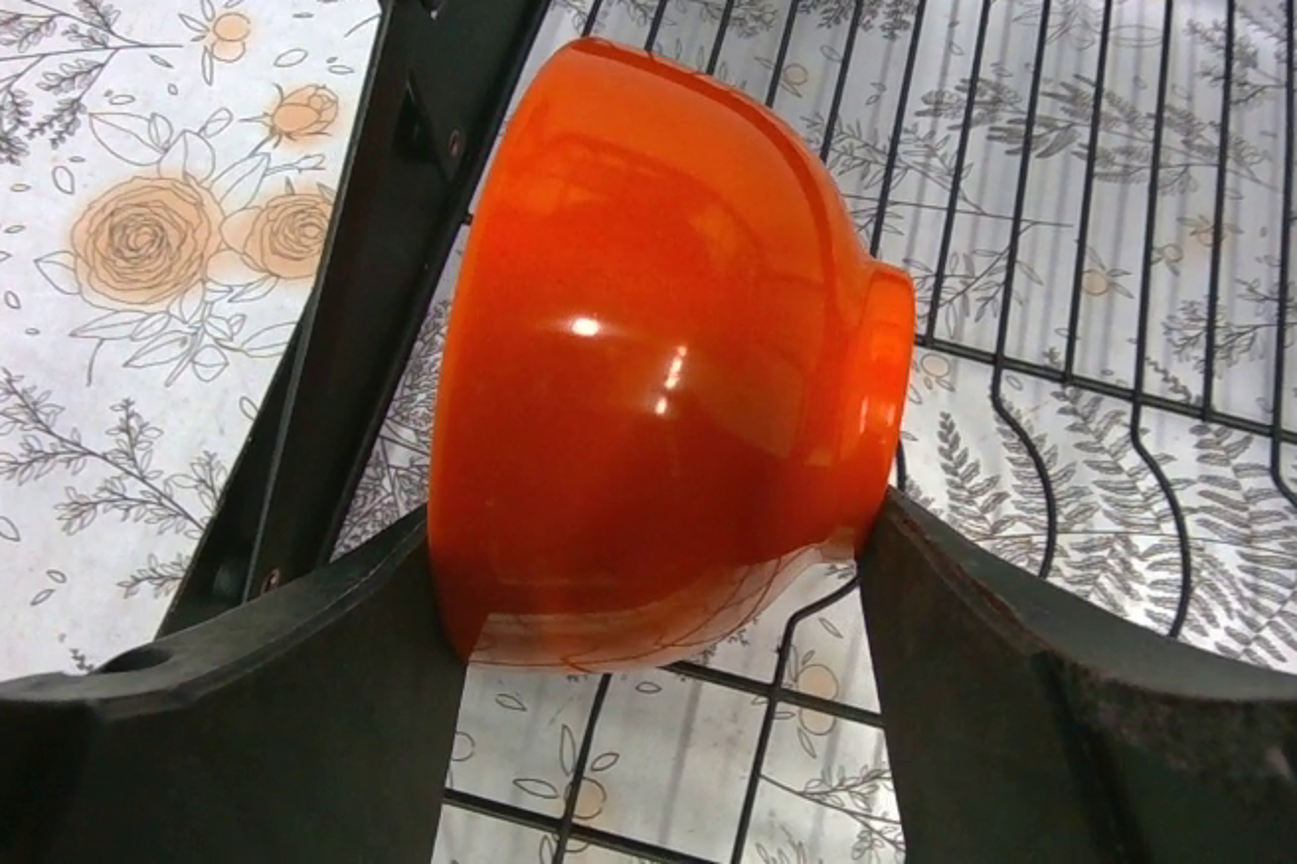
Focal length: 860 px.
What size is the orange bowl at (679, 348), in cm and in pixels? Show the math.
Actual size ≈ 8.6 cm
Edges: (632, 666), (716, 82)
Size in the image = √((716 - 632)² + (666 - 82)²) = 590 px
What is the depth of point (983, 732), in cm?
8.7
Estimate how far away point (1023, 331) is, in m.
0.24
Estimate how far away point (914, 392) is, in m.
0.23
